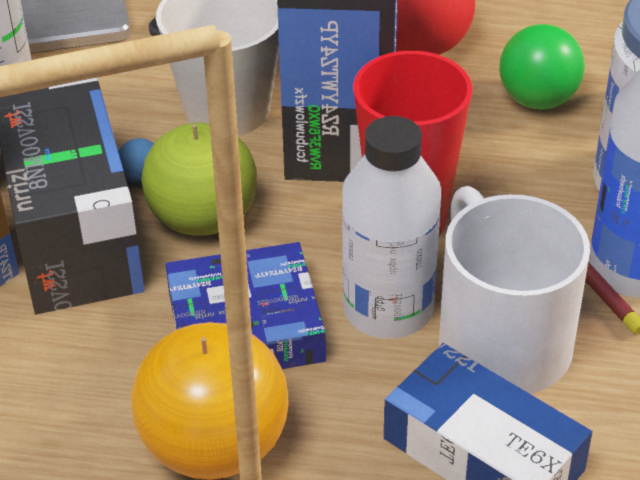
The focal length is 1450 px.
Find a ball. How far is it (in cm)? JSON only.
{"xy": [542, 66], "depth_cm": 93.9}
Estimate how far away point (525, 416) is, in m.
0.747
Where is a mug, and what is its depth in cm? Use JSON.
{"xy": [514, 261], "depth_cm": 83.1}
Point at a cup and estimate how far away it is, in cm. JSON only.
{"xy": [246, 58], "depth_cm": 90.9}
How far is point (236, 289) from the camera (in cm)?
47.6
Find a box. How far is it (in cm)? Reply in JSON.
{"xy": [481, 424], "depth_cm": 74.3}
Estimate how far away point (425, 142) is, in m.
0.817
